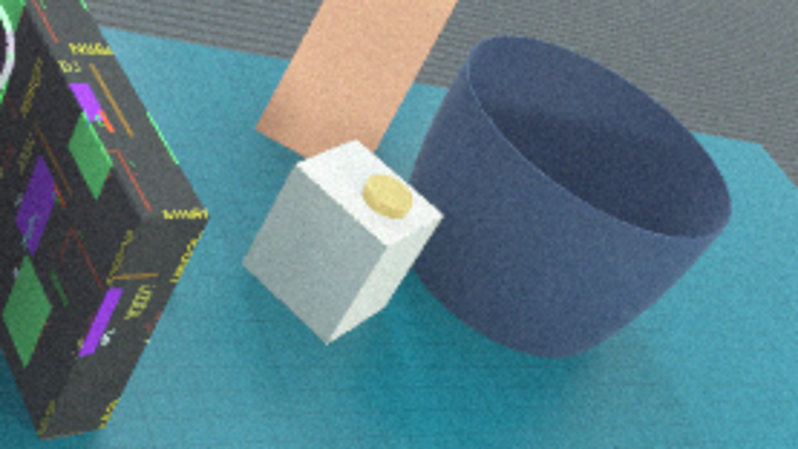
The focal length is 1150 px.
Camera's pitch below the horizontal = 33 degrees
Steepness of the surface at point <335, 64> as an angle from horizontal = 62 degrees
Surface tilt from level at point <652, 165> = 87 degrees
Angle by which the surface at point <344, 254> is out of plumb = 0 degrees
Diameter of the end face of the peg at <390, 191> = 1.0in
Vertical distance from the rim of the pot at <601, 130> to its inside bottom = 4.3in
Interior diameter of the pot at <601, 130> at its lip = 6.8in
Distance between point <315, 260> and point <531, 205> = 4.5in
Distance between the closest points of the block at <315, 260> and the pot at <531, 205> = 1.0in
